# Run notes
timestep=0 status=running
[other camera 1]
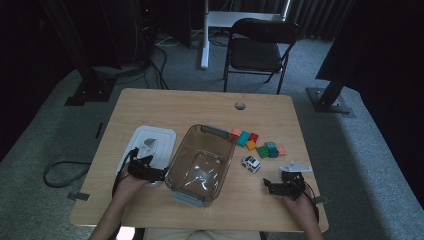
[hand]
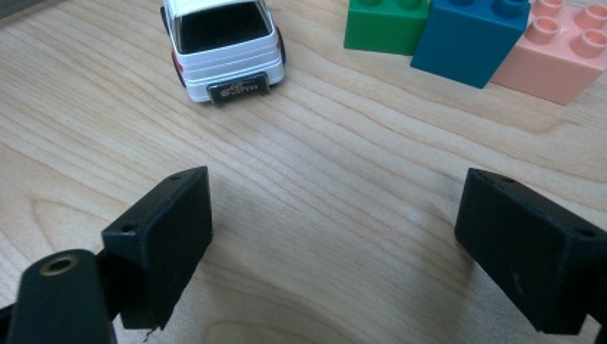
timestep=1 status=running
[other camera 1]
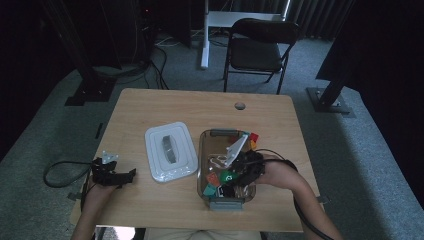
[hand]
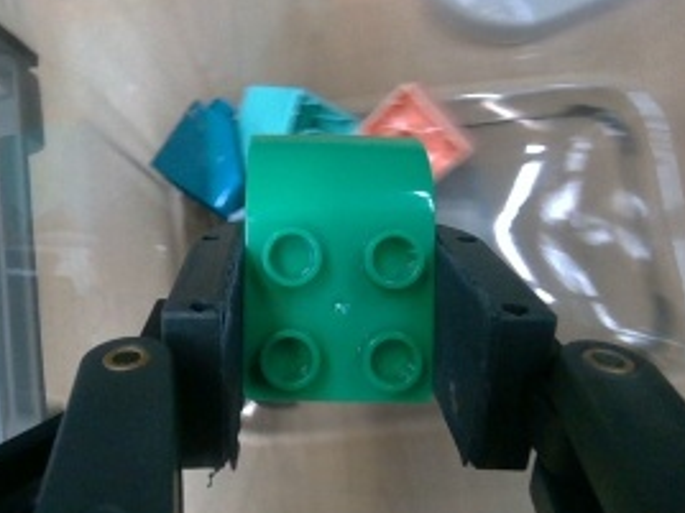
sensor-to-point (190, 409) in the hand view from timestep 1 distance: 7.6 centimetres
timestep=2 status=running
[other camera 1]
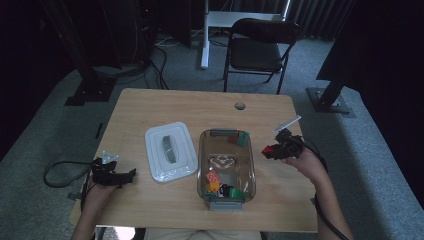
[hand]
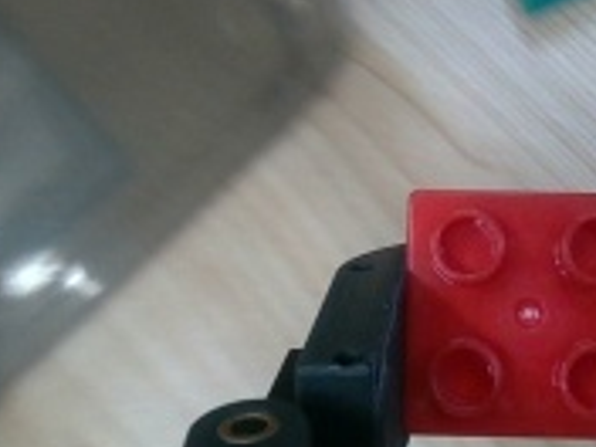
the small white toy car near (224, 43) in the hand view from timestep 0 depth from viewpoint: 10.8 centimetres
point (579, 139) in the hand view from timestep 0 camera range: 11.7 centimetres
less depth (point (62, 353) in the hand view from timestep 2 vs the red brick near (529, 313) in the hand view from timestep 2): the red brick near (529, 313) in the hand view from timestep 2
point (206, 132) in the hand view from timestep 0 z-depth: 12.0 centimetres
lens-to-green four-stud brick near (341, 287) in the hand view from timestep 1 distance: 10.2 centimetres
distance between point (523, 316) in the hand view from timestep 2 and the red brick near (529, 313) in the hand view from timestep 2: 0.1 centimetres
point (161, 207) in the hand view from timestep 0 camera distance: 6.6 centimetres
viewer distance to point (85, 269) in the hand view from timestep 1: 21.5 centimetres
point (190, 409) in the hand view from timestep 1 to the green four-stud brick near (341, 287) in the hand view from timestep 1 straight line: 3.7 centimetres
